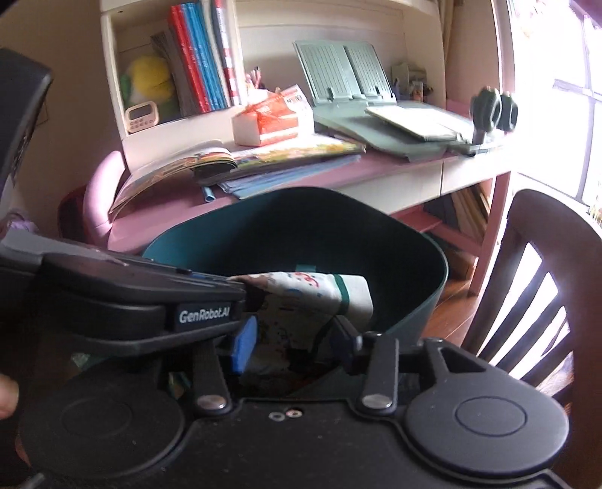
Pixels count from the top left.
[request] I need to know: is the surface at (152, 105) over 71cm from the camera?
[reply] nope
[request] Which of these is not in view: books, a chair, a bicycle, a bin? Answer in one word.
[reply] Bicycle
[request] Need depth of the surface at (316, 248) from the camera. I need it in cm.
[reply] Somewhere near 35.1cm.
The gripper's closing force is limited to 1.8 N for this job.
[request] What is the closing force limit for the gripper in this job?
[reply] The gripper's closing force is limited to 1.8 N.
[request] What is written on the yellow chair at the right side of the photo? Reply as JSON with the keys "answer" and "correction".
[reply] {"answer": null, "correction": "The chair is dark brown, not yellow, and no writing is visible on it."}
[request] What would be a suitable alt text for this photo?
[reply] A black gripper in front of a dark green bin, with a pink desk holding books and papers behind it.
